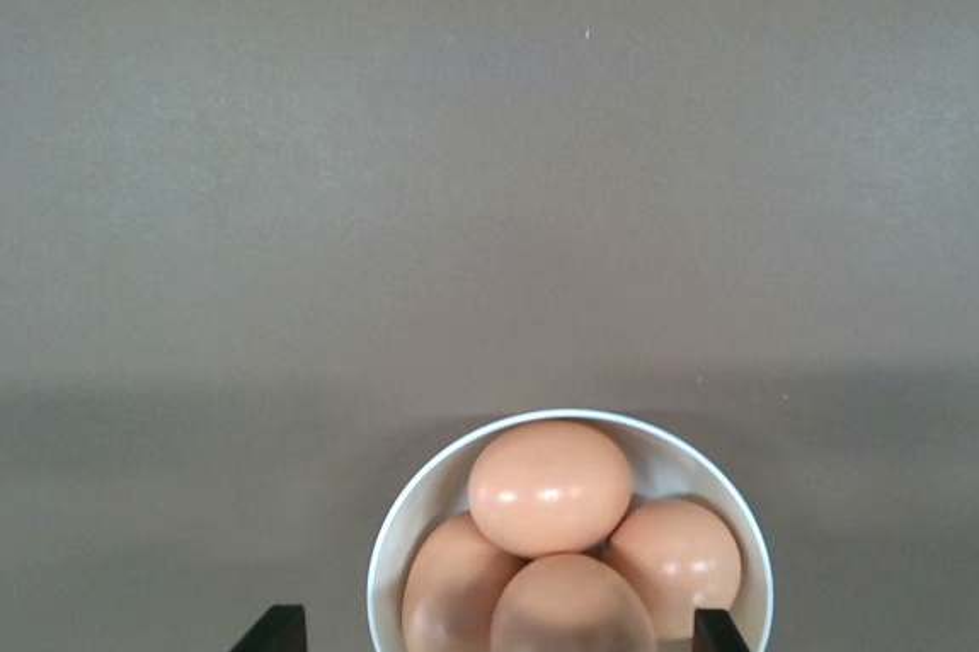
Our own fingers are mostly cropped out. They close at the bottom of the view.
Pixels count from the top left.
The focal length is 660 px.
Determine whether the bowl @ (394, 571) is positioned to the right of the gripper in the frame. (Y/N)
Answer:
N
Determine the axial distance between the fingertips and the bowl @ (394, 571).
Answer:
3.7 centimeters
